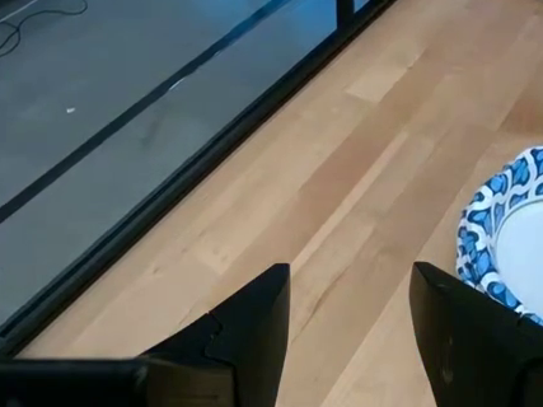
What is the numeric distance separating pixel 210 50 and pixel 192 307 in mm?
2123

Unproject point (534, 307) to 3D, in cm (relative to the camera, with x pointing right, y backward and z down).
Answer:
(18.6, -27.0, 7.3)

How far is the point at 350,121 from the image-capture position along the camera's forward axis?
18.89 inches

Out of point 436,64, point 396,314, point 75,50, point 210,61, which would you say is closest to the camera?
point 396,314

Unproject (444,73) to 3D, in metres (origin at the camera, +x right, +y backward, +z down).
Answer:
(0.220, -0.506, -0.166)

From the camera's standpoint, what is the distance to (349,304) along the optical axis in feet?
1.146

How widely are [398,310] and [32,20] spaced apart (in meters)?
3.135

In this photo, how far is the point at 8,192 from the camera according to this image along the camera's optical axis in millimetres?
1859

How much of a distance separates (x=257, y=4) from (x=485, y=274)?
2.571 m

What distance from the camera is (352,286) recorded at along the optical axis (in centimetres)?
35.8

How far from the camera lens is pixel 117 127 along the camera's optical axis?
6.581ft

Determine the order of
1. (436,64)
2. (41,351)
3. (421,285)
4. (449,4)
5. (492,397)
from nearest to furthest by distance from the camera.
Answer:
1. (492,397)
2. (421,285)
3. (41,351)
4. (436,64)
5. (449,4)

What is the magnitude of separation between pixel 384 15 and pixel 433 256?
40.3 cm

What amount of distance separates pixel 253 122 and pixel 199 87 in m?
1.711

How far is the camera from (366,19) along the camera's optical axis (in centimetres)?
58.6

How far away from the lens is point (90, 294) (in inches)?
15.67

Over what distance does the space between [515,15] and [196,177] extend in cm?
50.1

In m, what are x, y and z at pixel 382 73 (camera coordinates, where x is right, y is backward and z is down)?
(0.143, -0.522, -0.168)

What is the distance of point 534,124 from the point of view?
434 mm

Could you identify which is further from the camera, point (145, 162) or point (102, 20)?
point (102, 20)

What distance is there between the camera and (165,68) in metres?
2.233

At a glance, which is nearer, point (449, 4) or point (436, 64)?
point (436, 64)
